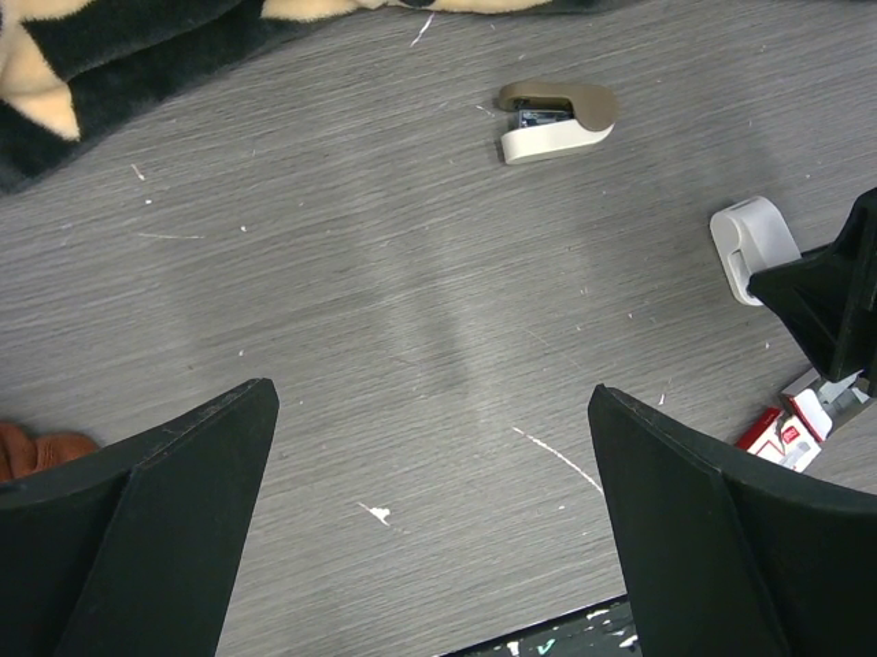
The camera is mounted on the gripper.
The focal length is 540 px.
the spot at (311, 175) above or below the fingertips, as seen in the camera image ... Above.
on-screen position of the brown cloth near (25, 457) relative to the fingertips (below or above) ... Below.
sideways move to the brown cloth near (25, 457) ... Left 21.9cm.
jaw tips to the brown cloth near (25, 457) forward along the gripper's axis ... 4.5cm.
